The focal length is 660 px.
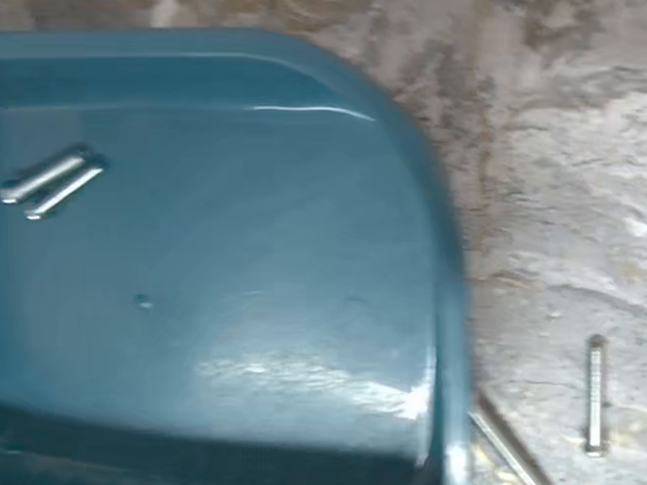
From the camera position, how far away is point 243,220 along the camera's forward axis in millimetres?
221

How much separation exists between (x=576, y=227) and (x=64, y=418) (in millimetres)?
201

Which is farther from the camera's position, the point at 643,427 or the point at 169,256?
the point at 169,256

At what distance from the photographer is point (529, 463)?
20.9 cm

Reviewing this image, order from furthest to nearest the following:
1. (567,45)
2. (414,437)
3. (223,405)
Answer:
1. (223,405)
2. (414,437)
3. (567,45)

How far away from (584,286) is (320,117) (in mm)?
93

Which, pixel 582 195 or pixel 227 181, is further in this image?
pixel 227 181

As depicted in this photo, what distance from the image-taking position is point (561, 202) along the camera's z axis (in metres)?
0.19

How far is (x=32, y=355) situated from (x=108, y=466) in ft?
0.16

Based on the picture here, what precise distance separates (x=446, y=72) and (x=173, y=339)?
129 mm

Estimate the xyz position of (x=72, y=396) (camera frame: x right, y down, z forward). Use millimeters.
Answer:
(-93, 54, 263)

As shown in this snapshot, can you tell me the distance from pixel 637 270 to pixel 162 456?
0.18m

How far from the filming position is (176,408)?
247mm

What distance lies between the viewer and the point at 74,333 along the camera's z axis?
0.26 m

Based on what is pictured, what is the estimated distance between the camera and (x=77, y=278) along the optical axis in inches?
9.80

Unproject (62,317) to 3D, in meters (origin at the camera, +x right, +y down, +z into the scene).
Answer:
(-0.094, 0.026, 0.256)

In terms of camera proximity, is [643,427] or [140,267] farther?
[140,267]

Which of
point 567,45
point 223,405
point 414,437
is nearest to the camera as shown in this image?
point 567,45

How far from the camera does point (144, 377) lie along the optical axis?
0.25 meters

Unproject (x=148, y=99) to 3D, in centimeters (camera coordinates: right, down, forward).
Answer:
(-5.6, -4.3, 22.2)

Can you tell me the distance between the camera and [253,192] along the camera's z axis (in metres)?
0.22

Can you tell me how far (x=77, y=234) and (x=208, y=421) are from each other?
0.08 m

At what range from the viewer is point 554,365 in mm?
199
